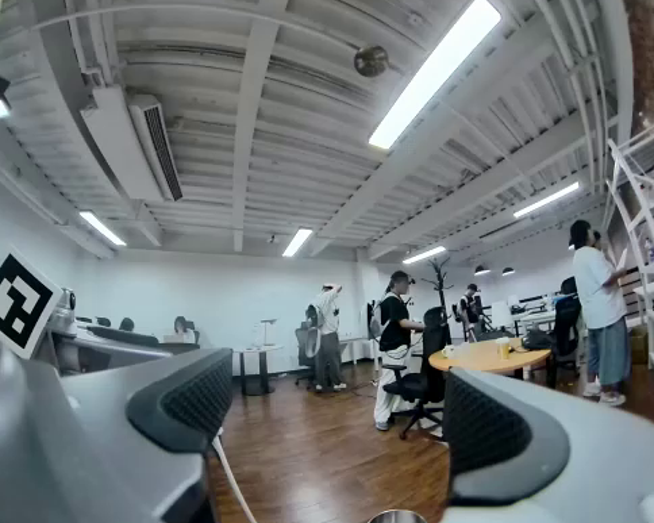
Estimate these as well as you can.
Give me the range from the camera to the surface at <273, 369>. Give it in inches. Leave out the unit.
148.0
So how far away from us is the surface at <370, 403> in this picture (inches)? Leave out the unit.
89.4
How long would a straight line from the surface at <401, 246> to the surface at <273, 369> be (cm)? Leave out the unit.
418.1
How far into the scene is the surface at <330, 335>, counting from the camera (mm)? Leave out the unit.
2980
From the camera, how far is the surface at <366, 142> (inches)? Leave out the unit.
79.3
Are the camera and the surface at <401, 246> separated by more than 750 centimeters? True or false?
false
